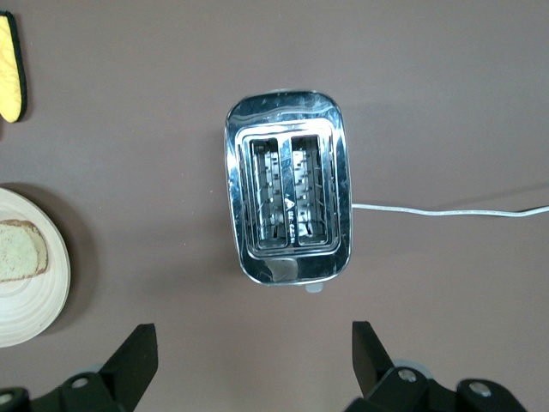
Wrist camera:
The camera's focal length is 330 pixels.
The overall length of the toaster works out to 244 mm.
The estimated width of the toaster is 154 mm.
Measured from the camera, the plate is 619 mm away.
Measured from the camera, the toaster is 424 mm away.
